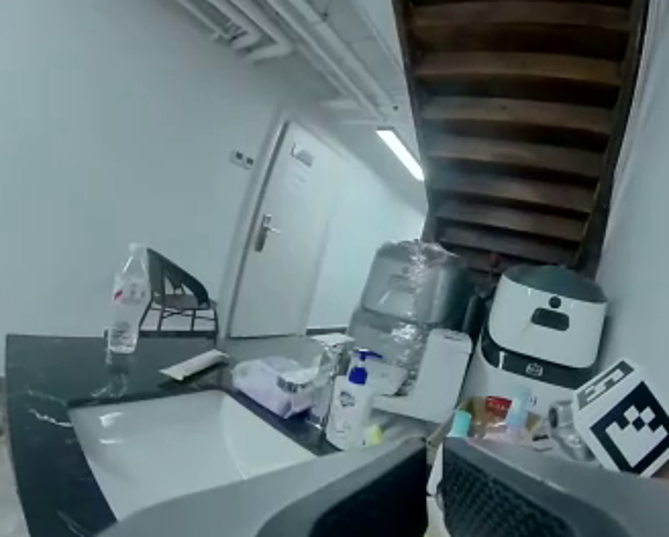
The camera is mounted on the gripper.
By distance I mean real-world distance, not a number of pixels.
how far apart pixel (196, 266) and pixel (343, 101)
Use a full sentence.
Pixel (196, 266) and pixel (343, 101) sit about 195 cm from each other.
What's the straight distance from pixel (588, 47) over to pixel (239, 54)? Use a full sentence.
The segment joining pixel (588, 47) and pixel (239, 54) has a length of 243 cm.
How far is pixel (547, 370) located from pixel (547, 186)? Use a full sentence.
Between pixel (547, 370) and pixel (547, 186), the distance is 133 cm.
